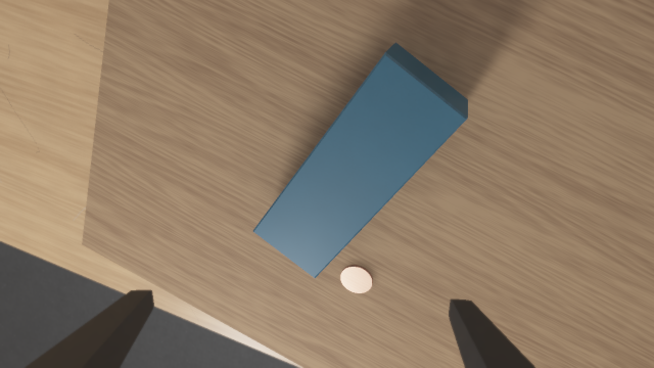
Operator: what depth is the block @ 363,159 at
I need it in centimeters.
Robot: Somewhere near 18.7cm.
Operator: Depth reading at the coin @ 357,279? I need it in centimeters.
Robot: About 25.0cm.
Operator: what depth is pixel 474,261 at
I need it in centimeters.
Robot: Approximately 22.5cm.
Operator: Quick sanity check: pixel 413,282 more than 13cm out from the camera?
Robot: yes
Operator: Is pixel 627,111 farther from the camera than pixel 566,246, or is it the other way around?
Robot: Pixel 566,246, I'd say.
